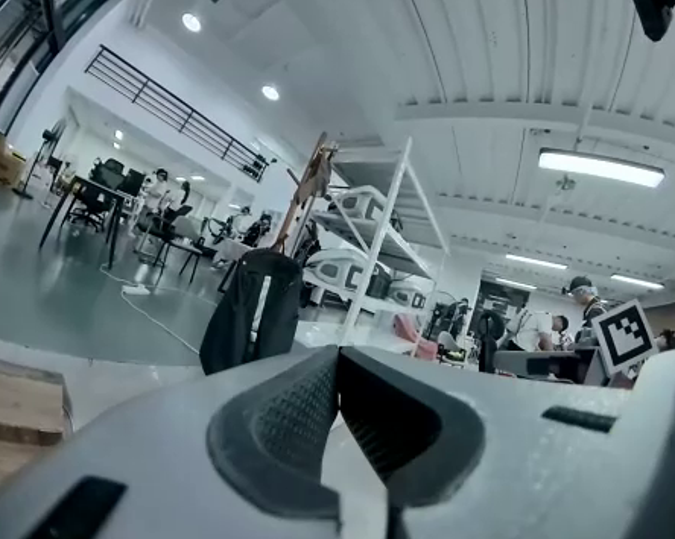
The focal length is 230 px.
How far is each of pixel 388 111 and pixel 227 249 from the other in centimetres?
253.1

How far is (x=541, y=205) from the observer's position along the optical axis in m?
2.58

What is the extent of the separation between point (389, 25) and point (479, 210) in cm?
292.4

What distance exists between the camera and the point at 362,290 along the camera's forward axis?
116.3cm

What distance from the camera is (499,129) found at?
1.72 m

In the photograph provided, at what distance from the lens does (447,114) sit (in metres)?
1.64

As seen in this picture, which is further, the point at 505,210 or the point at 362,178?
the point at 505,210

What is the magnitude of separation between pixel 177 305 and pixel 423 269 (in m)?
2.31

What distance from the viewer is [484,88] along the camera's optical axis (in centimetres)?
135.1

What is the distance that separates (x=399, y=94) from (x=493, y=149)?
1213 millimetres

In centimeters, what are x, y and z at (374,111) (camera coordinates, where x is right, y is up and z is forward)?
(38.1, 155.7, 193.1)

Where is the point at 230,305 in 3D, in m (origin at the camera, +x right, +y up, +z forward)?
(-0.384, -0.138, 0.786)

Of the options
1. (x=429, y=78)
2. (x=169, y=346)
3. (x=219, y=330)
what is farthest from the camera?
(x=429, y=78)

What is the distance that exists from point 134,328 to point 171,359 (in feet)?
1.20

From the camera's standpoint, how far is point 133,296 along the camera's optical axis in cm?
153.4

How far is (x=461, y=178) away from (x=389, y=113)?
5.050 feet

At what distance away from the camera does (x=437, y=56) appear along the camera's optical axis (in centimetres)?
123.9

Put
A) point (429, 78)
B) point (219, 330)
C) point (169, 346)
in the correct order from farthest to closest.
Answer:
point (429, 78) > point (169, 346) > point (219, 330)

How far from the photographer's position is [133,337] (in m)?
1.11

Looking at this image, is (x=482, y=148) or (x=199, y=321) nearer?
(x=199, y=321)

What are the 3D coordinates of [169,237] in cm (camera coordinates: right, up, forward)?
(-218.8, 35.9, 256.8)

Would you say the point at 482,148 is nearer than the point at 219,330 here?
No

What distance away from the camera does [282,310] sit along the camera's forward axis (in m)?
0.86
